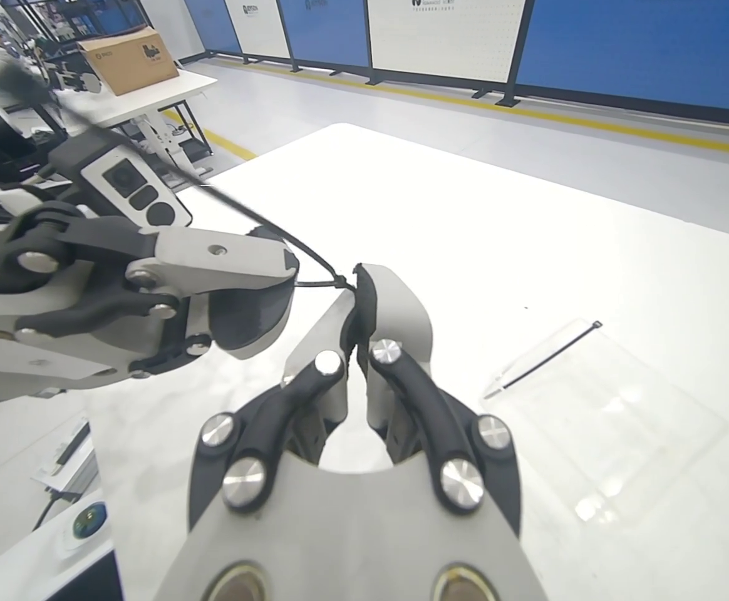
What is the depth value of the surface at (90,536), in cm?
47.6cm
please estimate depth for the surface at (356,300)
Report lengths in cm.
11.3cm
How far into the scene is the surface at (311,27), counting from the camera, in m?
2.566m
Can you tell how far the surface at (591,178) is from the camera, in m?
1.270m
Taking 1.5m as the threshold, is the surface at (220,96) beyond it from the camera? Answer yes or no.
yes
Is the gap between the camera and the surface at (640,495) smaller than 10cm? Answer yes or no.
no
